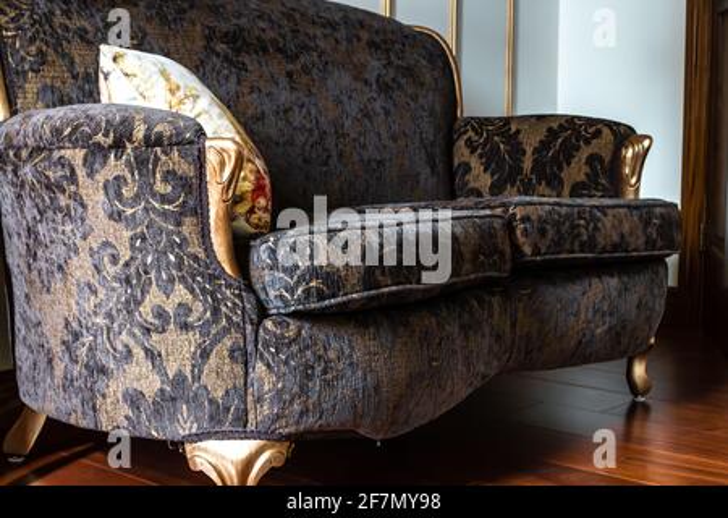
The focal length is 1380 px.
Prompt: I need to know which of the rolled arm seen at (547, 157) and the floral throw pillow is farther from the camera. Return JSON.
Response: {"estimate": "rolled arm"}

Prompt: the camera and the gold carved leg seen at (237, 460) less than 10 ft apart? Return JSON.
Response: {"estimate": true}

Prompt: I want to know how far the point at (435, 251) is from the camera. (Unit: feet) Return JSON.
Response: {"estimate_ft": 8.5}

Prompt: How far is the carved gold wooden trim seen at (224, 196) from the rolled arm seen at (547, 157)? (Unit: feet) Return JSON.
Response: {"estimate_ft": 4.9}

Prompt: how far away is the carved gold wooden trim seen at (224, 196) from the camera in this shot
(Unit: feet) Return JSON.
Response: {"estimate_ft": 7.9}

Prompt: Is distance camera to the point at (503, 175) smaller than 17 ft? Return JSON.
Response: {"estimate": true}

